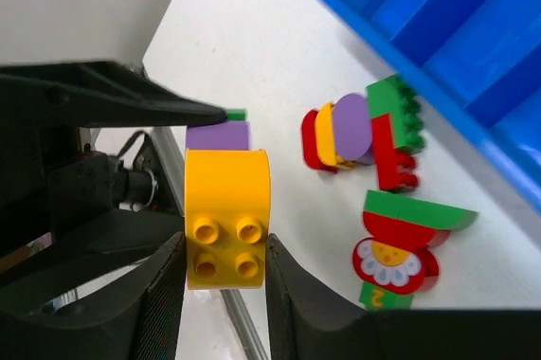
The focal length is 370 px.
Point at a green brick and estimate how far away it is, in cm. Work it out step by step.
Pixel: (390, 97)
Edges: (383, 80), (412, 153)
Apparent span = √((412 − 383)² + (153 − 80)²) = 79 px
Actual span ≈ 6.7 cm
Distance = focal length × actual span / apparent span = 370 × 6.7 / 79 = 31.4 cm
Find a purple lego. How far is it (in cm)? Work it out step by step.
Pixel: (228, 135)
Edges: (187, 135), (248, 135)
Apparent span = 248 − 187 = 61 px
Actual span ≈ 3.0 cm
Distance = focal length × actual span / apparent span = 370 × 3.0 / 61 = 18.2 cm
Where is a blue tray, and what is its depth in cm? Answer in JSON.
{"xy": [460, 30], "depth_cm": 29.8}
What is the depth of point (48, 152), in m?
0.20
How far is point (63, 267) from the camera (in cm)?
18.2
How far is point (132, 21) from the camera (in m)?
0.74
